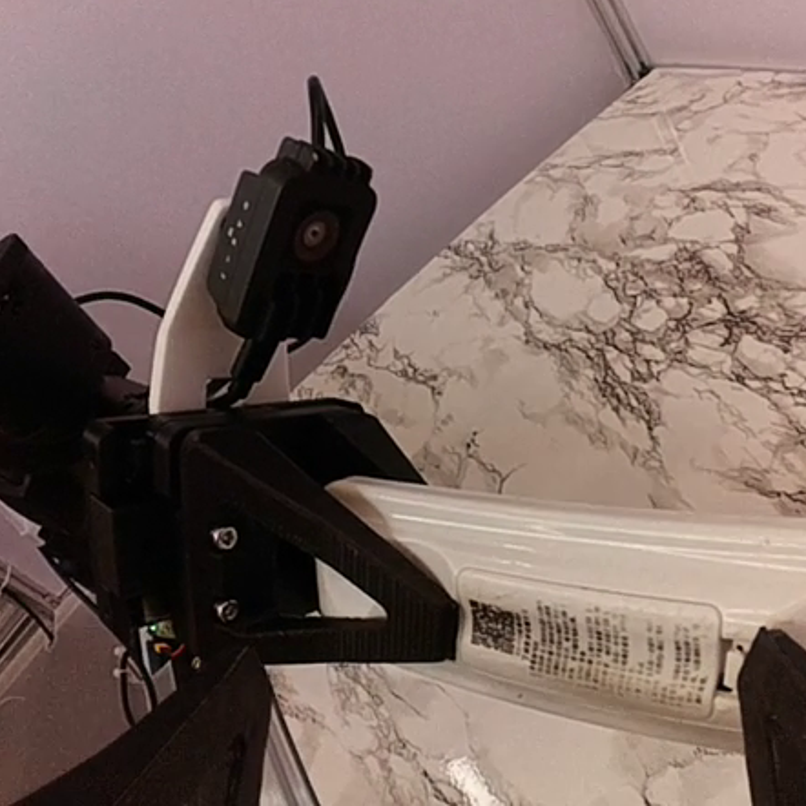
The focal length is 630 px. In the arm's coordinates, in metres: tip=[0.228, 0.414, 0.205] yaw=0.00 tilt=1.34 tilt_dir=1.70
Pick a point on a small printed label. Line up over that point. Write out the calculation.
Small printed label: pixel (639, 651)
Spot straight below the gripper: (576, 717)
Gap right in the picture: about 0.017 m
Gap up in the picture: about 0.007 m
Picture right, in the arm's axes = (cos(yaw), sin(yaw)) = (cos(0.00), sin(0.00)) = (1.000, 0.000)
Picture up, in the arm's axes = (-sin(yaw), cos(yaw)) = (0.000, 1.000)
Move = gap right * picture right + gap up * picture up = 0.017 * (1.000, 0.000) + 0.007 * (0.000, 1.000) = (0.017, 0.007) m
Target = tip + move = (0.228, 0.414) + (0.017, 0.007) = (0.245, 0.421) m
Distance to move = sqrt(0.017^2 + 0.007^2) = 0.018 m
Lined up before moving (within 0.02 m)? 0.018 < 0.02, so yes
